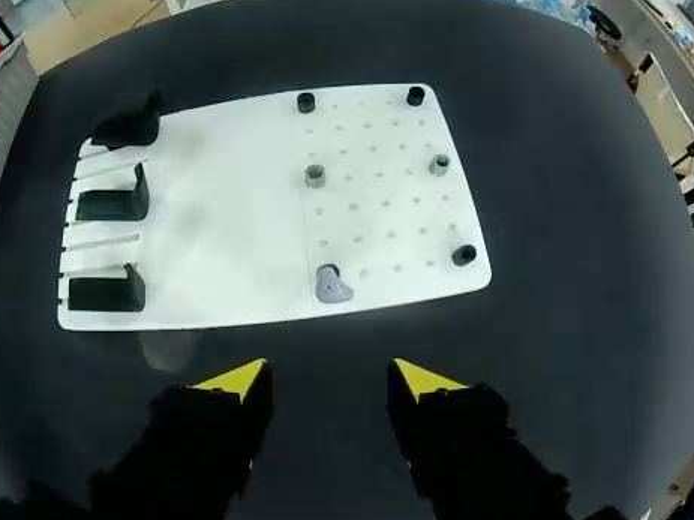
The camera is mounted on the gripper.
Work out how far the dark table seen at (556,352) is from the spot at pixel (370,504). (Unit: centimeters) Round it.
16
What's the difference between how far the spot at pixel (409,240) is and how far the small grey earbud seen at (333,285) is from the camera? (Unit: centimeters) Round it.
4
Nearer to camera: the spot at pixel (324,72), or the spot at pixel (417,330)?
spot at pixel (417,330)
Distance from the spot at pixel (314,408) to the white board seen at (228,216)? (Unit: centimeters) Round it.
12
More than 8.9 cm between the camera and the white board seen at (228,216)? True or false?
True
Tell me the distance from the camera to the dark table seen at (556,352). (Unit: centimeters) Round it.
18
How far back from the lens is the spot at pixel (314,408)? (Unit: centimeters) Round it.
16
Judging from the image, how far is the small grey earbud seen at (333,285) from the spot at pixel (324,72)? (Unit: centimeters) Round it.
18
